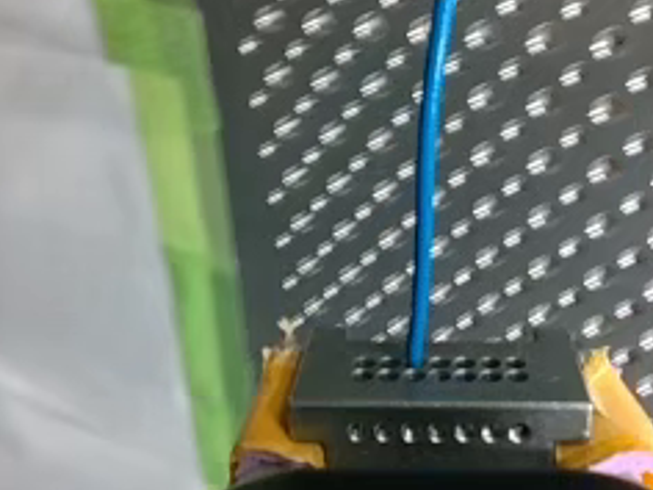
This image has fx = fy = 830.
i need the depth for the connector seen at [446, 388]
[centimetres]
Maybe 12.2 cm.
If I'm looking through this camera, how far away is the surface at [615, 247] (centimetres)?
Around 26.6 cm.
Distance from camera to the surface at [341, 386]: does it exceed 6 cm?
yes
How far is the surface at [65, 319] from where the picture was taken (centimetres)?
47.6 cm or so.
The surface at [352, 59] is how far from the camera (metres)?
0.288 m from the camera.
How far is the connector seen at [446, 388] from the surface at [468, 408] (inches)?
Roughly 0.2 in.
